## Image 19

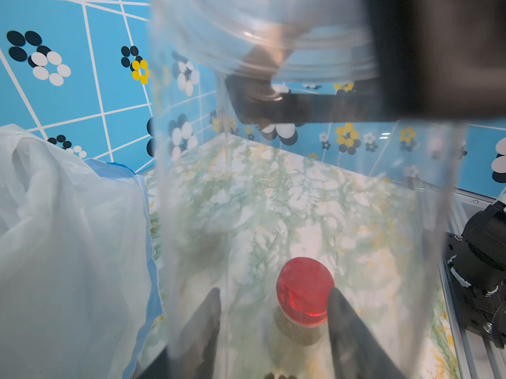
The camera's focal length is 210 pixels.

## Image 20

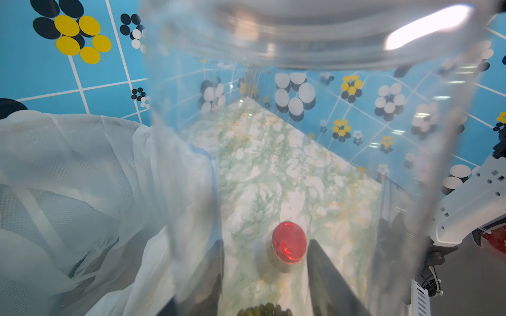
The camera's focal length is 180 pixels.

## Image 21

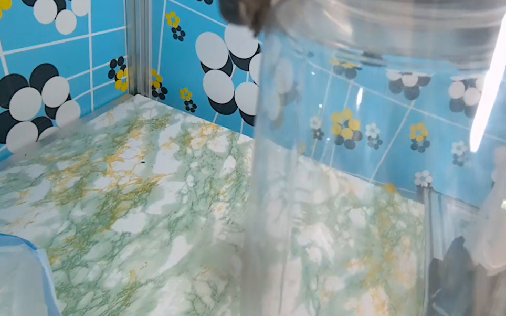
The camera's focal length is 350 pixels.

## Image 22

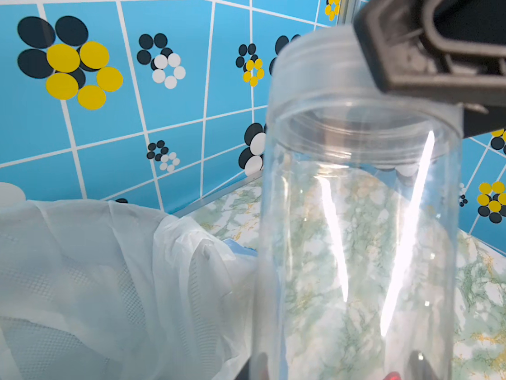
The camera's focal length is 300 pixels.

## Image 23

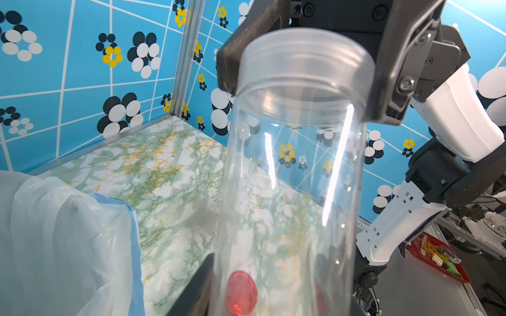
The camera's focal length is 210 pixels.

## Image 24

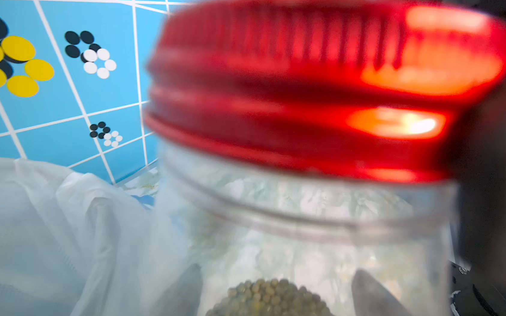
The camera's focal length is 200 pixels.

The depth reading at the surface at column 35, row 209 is 0.20 m.
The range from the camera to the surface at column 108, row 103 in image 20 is 0.46 m.
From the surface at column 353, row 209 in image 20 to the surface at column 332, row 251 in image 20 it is 0.16 m.
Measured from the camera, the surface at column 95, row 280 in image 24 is 0.12 m away.
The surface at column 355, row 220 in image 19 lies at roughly 0.45 m from the camera.
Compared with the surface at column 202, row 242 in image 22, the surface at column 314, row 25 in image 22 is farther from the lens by 0.45 m.
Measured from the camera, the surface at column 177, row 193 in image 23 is 0.61 m away.
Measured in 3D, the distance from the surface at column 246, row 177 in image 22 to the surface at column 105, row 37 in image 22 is 0.41 m.
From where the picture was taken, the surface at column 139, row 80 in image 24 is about 0.52 m away.
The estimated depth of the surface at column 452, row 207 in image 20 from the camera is 0.35 m.
